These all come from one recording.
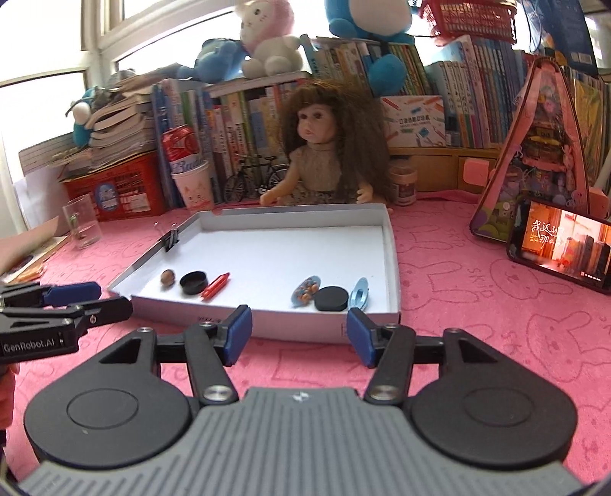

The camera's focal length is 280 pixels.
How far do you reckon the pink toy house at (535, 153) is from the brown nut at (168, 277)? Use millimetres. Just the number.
473
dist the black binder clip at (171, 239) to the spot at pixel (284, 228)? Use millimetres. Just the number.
169
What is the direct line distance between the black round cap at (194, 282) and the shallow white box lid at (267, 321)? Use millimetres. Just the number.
131
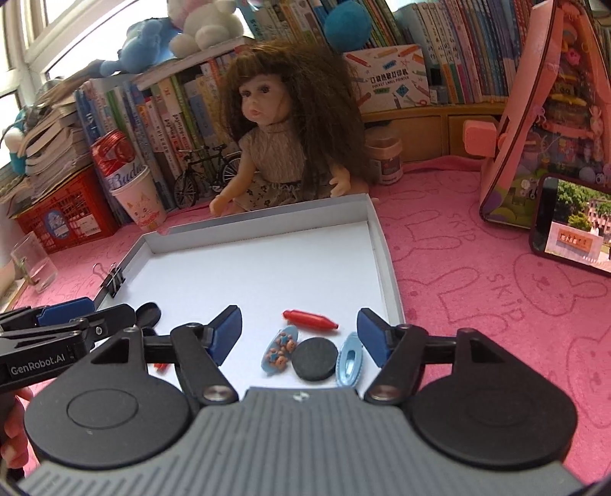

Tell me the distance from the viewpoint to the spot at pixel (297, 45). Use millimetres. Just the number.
271
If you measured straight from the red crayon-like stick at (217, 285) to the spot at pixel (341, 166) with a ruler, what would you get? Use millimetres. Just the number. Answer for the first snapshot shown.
260
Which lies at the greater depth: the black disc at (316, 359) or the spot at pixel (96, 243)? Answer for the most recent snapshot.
spot at pixel (96, 243)
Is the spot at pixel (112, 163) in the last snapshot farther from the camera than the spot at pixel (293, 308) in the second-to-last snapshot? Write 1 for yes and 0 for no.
1
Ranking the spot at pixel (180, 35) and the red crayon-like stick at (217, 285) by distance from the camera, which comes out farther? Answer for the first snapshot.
spot at pixel (180, 35)
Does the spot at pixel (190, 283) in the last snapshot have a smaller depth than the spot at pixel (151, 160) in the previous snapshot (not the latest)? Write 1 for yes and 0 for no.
1
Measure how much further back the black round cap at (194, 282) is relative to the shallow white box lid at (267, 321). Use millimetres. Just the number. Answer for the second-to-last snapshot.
87
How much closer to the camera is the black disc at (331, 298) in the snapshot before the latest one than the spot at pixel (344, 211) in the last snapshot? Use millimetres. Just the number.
46
